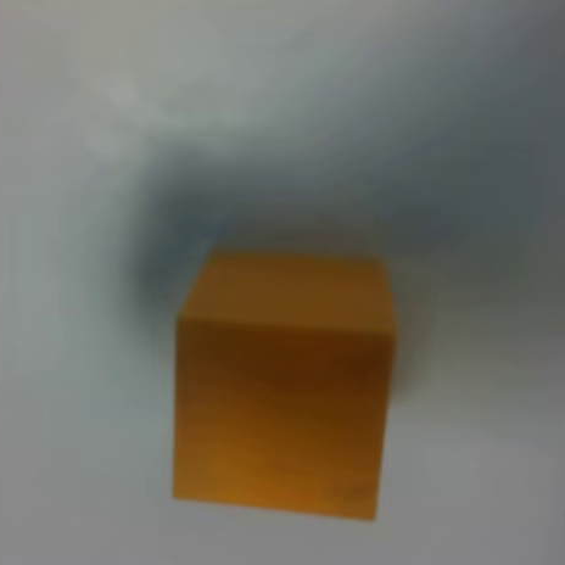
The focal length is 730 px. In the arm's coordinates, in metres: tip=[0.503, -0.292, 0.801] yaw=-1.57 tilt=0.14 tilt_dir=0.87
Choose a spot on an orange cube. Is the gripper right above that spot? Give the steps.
Orange cube: at (285, 384)
Spot straight below the gripper: (269, 408)
Gap right in the image ≈ 0.003 m
Gap up in the image ≈ 0.005 m
Image right, in the arm's axes = (cos(yaw), sin(yaw)) = (cos(-1.57), sin(-1.57)) = (0.001, -1.000)
Image up, in the arm's axes = (-sin(yaw), cos(yaw)) = (1.000, 0.001)
Move = gap right × image right + gap up × image up = 0.003 × (0.001, -1.000) + 0.005 × (1.000, 0.001) = (0.005, -0.003) m
New position = tip + move = (0.503, -0.292) + (0.005, -0.003) = (0.508, -0.295) m
Length of the move = √(0.005² + (-0.003)²) = 0.006 m
Lined up (within 0.02 m)? 0.006 < 0.02, so yes
